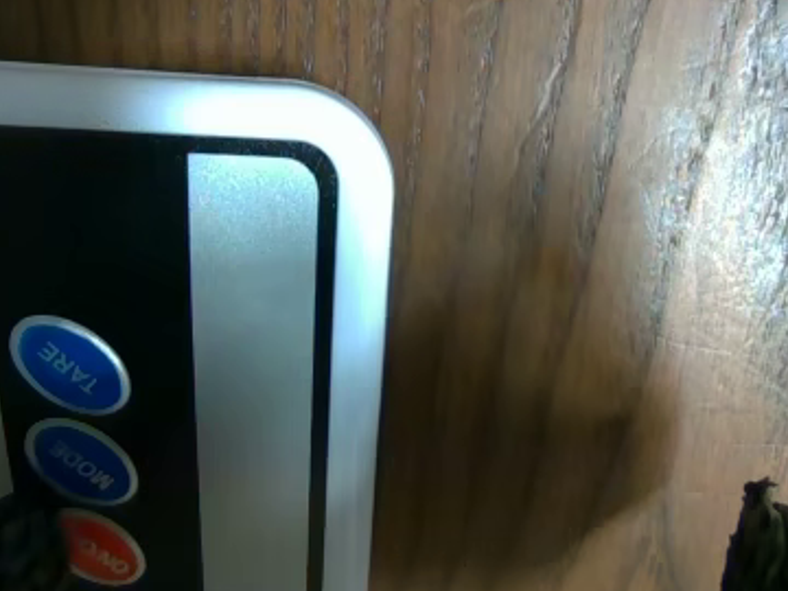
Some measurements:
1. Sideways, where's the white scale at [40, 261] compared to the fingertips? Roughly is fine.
0.04 m to the left, approximately.
